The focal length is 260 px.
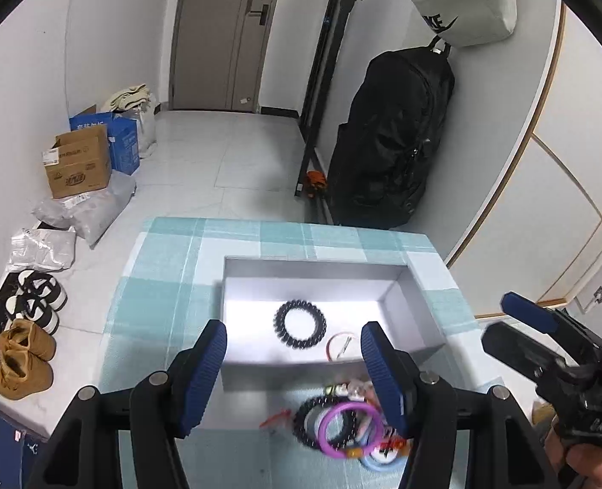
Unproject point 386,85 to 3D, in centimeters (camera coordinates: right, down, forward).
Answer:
(17.0, -31.5, 42.9)

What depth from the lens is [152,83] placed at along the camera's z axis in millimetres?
1642

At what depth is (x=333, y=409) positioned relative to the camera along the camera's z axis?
0.554 feet

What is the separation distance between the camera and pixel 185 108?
81.08 inches

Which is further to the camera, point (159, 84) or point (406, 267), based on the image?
point (159, 84)

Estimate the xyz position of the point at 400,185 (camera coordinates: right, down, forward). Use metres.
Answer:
(0.202, -0.122, 0.498)

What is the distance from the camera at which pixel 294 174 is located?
55.43 inches

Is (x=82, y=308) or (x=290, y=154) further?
(x=290, y=154)

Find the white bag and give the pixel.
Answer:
[463,9]

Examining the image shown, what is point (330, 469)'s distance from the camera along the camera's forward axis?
0.148m

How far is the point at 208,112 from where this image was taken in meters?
2.074

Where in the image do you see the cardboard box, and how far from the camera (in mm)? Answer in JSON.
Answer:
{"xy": [78, 163], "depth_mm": 681}

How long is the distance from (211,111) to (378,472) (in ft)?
8.363

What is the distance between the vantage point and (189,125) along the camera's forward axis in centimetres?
174.3

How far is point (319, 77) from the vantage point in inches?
68.67

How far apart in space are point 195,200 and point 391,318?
101.3 cm

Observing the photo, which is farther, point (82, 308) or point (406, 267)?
point (82, 308)

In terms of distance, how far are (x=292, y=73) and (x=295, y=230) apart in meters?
2.230

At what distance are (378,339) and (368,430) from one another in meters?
0.137
